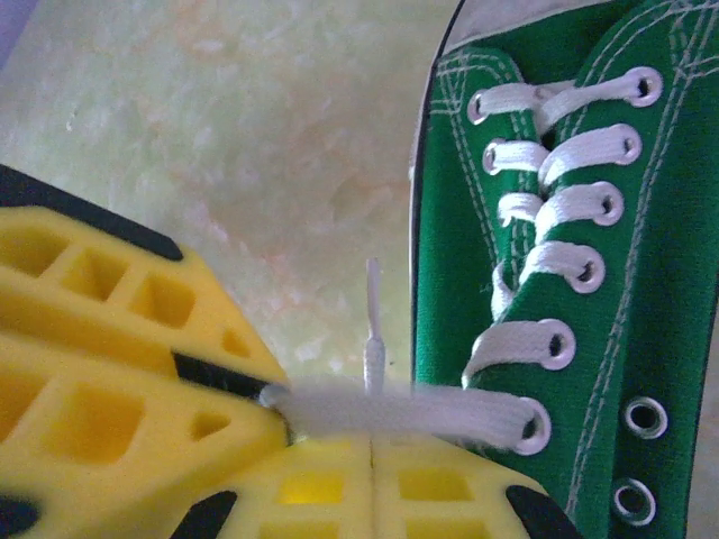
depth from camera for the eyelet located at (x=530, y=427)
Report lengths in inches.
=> That's 3.1 inches.
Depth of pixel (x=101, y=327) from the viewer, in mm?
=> Roughly 67 millimeters.
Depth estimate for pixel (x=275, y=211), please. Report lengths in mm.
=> Close to 205 millimeters.
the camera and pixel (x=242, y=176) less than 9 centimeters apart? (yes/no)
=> No
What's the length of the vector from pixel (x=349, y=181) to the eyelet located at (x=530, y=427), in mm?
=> Best guess: 132 millimeters.
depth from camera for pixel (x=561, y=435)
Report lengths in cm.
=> Approximately 7.9 centimeters.
